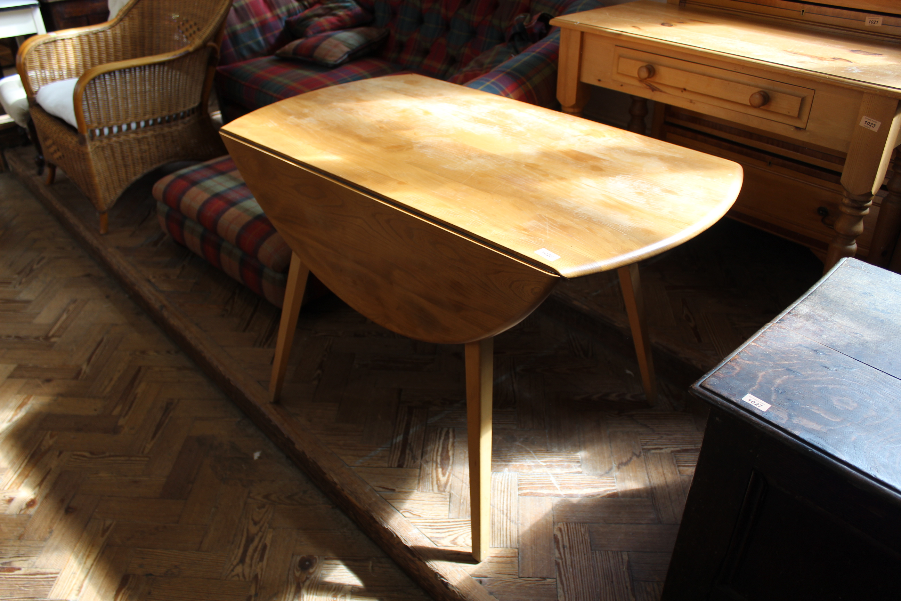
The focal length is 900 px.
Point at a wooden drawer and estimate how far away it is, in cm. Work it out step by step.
Position in the image: (714, 86)
Endpoints: (614, 62), (808, 109)
Span in the image = √((808 − 614)² + (109 − 62)²) = 200 px
Physical span ≈ 52.8 cm
Depth = focal length × physical span / span in the image = 900 × 52.8 / 200 = 237.6 cm
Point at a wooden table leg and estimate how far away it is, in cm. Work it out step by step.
Position in the image: (480, 439)
Endpoints: (478, 342), (480, 560)
Span in the image = √((480 − 478)² + (560 − 342)²) = 218 px
Physical span ≈ 45.4 cm
Depth = focal length × physical span / span in the image = 900 × 45.4 / 218 = 187.4 cm
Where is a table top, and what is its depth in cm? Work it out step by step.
Position in the image: (500, 168)
Endpoints: (226, 125), (720, 215)
Span in the image = √((720 − 226)² + (215 − 125)²) = 502 px
Physical span ≈ 108.4 cm
Depth = focal length × physical span / span in the image = 900 × 108.4 / 502 = 194.3 cm
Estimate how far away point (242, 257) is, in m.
2.873
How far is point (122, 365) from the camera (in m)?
2.748
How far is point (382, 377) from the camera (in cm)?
260.3
